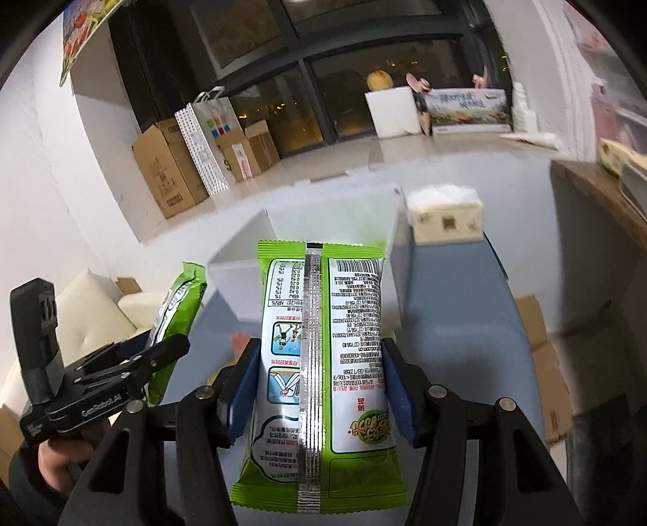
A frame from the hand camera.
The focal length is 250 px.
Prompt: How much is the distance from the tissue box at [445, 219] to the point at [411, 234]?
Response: My estimate is 7.2 cm.

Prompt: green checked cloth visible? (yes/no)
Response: no

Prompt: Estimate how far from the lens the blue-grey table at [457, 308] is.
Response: The depth is 29.8 cm.

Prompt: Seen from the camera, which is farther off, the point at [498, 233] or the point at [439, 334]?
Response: The point at [498, 233], I'd say.

